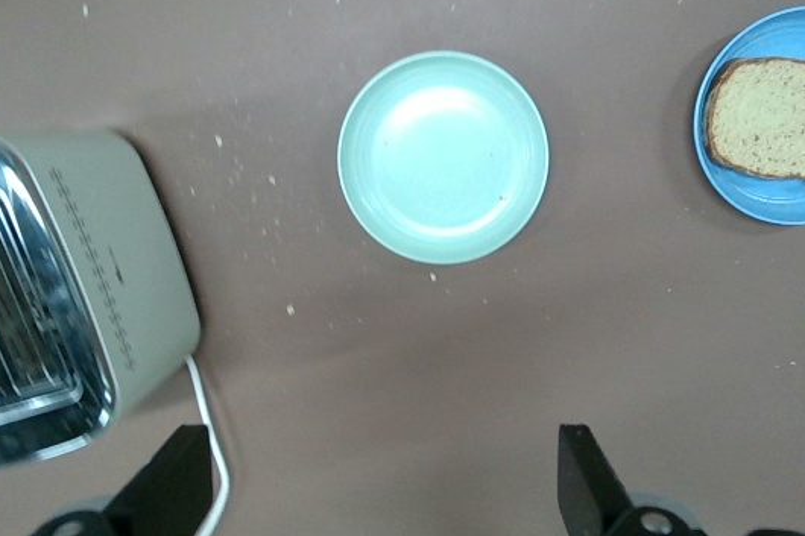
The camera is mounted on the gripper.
Question: How far is the toaster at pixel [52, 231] laterally from where the fingertips are? Answer in a sentence.
Answer: With respect to the gripper tips, the lateral displacement of the toaster is 25.6 centimetres to the left.

Question: How much farther forward along the tool axis is the toaster than the fingertips? Answer in a sentence.
Answer: Counting only the direction the gripper points, the toaster is ahead of the jaw tips by 25.7 centimetres.

Question: How far is the toaster from the tool's pointing line, up or down, in the wrist camera image? Answer in a sentence.
Answer: For the arm to point straight at the toaster, its up/down shift in the gripper's own frame is 2.8 centimetres up.

